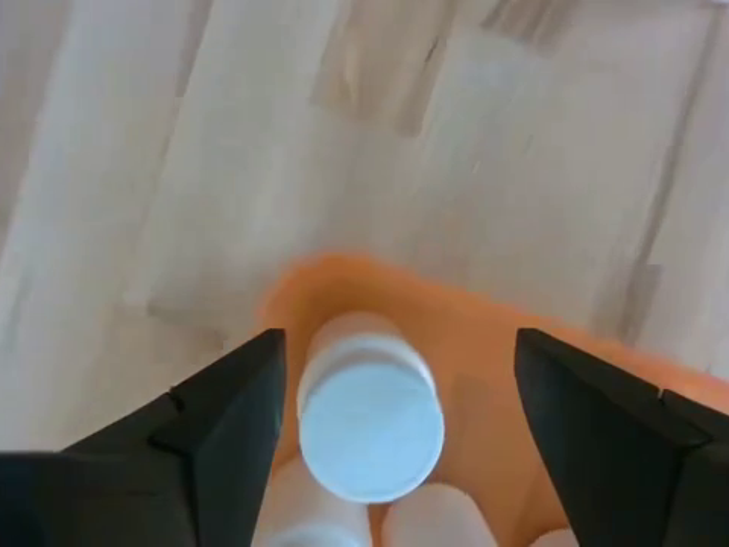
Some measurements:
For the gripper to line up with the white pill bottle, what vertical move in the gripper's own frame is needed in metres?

0.020 m down

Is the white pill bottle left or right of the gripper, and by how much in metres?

0.009 m to the left

